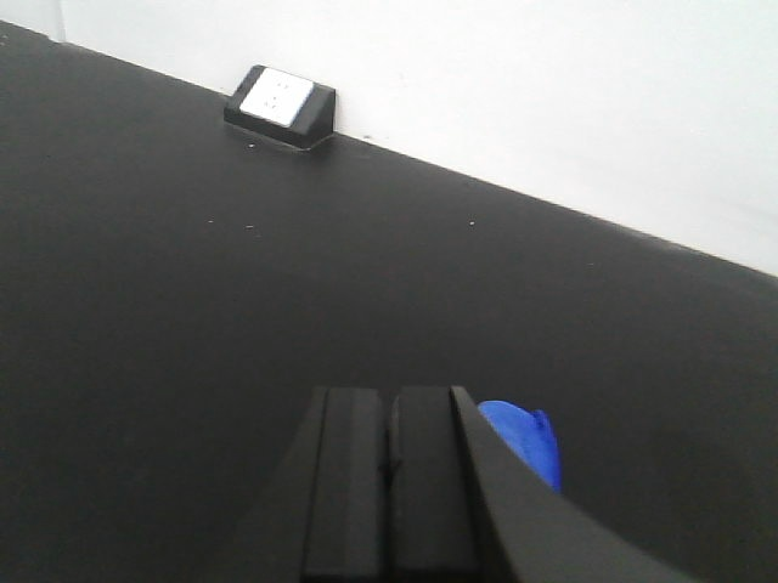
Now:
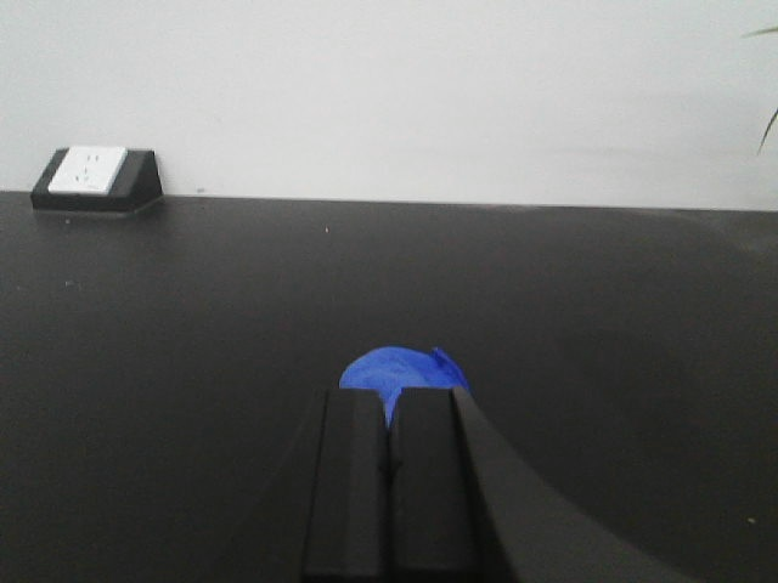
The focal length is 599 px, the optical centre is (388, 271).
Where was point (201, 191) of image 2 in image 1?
[367, 137]
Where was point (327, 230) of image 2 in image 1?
[473, 222]
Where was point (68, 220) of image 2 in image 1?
[252, 145]
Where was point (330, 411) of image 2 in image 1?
on the gripper
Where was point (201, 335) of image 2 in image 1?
[345, 322]
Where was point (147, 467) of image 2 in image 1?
[289, 449]
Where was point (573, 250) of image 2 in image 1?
[704, 321]
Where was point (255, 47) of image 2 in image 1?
[457, 23]
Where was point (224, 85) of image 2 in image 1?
[416, 50]
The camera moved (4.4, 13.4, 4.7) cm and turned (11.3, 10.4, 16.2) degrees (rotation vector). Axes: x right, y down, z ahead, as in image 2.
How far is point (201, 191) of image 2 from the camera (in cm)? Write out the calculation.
Same point in image 1: (367, 137)
Lens distortion: small
Corrected for the turn = (367, 137) rotated by (-11.3, -10.4, -16.2) degrees = (239, 281)
Shift in y = 281 - 191 = 90 px
Pixels from centre = 281 - 271 = 10 px
Depth = (focal length * move down - pixels from centre * move ahead) / shift = (599 * 13.4 - 10 * 4.7) / 90 = (8026.6 - 47) / 90 = 7979.6 / 90 = 88.7 cm
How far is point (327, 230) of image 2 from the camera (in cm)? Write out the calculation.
Same point in image 1: (473, 222)
Lens distortion: small
Corrected for the turn = (473, 222) rotated by (-11.3, -10.4, -16.2) degrees = (365, 333)
Shift in y = 333 - 230 = 103 px
Pixels from centre = 333 - 271 = 62 px
Depth = (focal length * move down - pixels from centre * move ahead) / shift = (599 * 13.4 - 62 * 4.7) / 103 = (8026.6 - 291.4) / 103 = 7735.2 / 103 = 75.1 cm
